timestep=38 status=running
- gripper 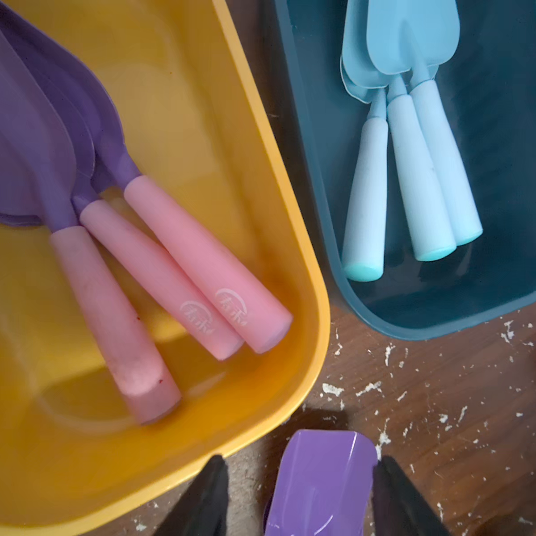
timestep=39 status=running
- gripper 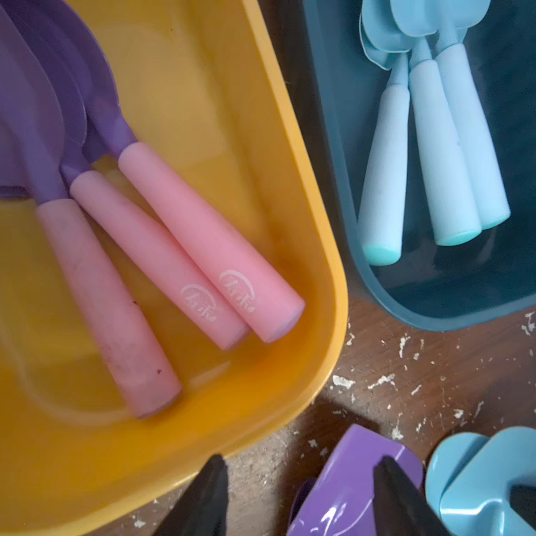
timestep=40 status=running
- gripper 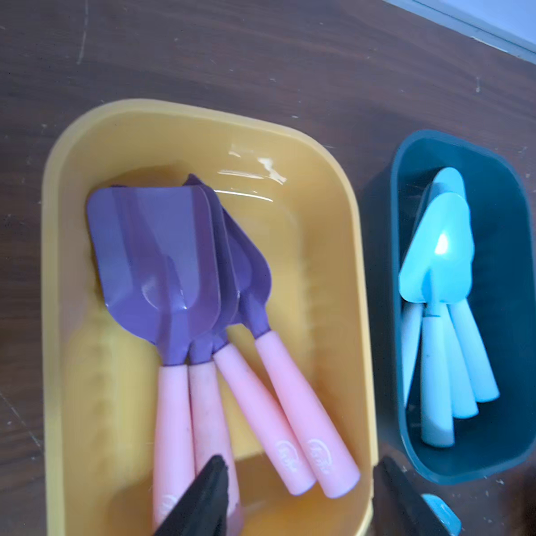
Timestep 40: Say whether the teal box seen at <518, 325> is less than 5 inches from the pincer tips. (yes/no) no
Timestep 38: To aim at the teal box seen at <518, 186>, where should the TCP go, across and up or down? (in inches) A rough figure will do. right 6, up 2
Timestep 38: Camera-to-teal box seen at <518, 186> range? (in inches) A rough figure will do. 8
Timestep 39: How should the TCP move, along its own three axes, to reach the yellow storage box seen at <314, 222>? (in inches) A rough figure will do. right 0, up 2, forward 2
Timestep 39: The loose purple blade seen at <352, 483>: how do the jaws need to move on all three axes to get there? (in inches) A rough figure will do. right 1, down 4, forward 2
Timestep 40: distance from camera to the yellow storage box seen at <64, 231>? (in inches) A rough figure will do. 6
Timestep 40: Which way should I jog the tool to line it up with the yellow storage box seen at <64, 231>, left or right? left
